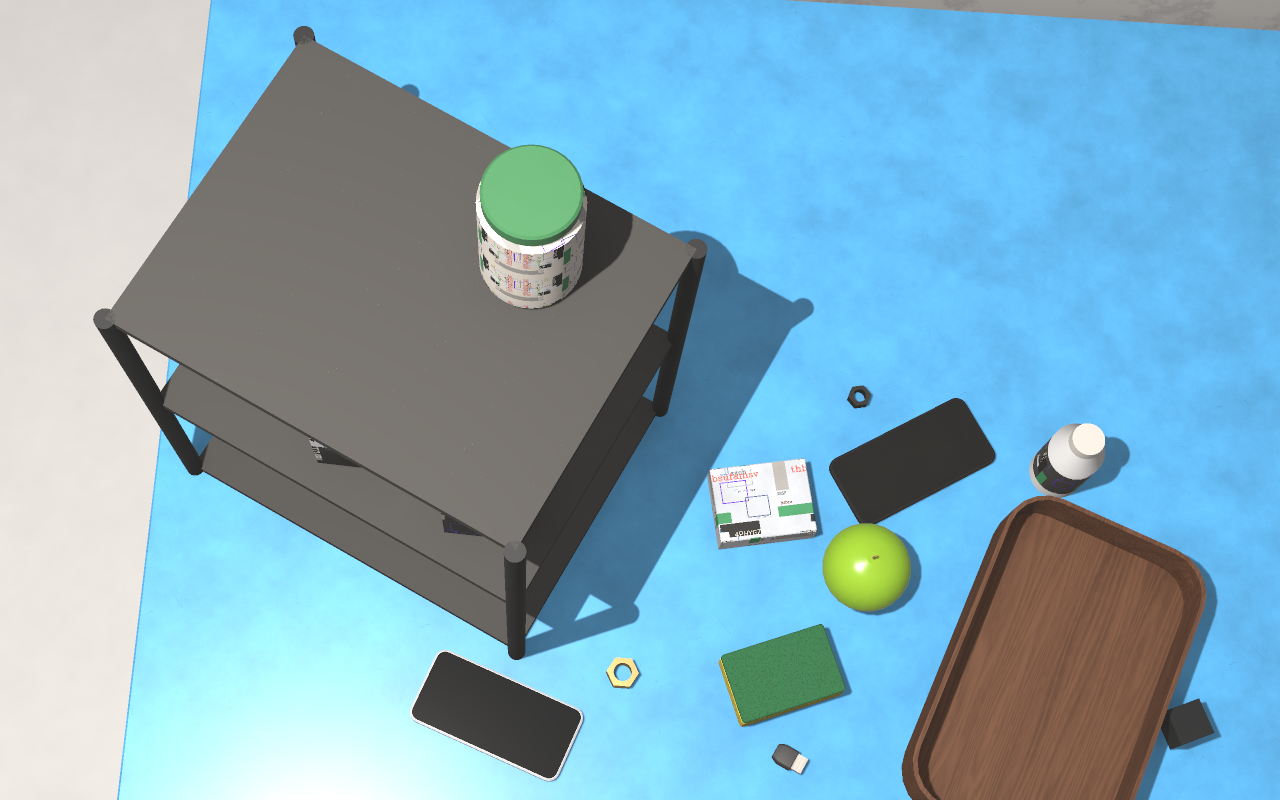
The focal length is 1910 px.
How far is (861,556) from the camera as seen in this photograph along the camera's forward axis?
1.72 m

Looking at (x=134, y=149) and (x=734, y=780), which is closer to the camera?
(x=734, y=780)

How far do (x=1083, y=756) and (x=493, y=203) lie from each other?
32.31 inches

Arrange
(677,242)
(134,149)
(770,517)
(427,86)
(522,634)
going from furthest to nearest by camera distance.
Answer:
(134,149)
(427,86)
(770,517)
(522,634)
(677,242)

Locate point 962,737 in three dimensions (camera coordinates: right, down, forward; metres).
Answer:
(0.296, 0.309, 1.748)

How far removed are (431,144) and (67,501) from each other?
119.3 cm

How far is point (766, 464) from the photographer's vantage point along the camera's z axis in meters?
1.79

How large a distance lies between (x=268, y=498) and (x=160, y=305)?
1.321 ft

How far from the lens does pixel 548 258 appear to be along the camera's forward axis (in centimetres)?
132.2

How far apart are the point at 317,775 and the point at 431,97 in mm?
677

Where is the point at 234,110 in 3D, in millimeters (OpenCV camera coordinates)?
(-403, -288, 1897)

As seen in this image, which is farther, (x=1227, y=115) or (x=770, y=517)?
(x=1227, y=115)

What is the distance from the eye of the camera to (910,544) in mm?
1804

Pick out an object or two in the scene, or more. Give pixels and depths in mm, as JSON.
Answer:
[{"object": "phone", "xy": [496, 715], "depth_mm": 1724}, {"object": "nut", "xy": [863, 392], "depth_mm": 1840}]

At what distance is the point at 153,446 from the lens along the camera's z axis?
2474 millimetres

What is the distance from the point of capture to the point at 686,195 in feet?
6.23

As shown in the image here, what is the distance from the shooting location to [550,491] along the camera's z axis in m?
1.38

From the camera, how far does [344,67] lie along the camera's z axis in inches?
57.80
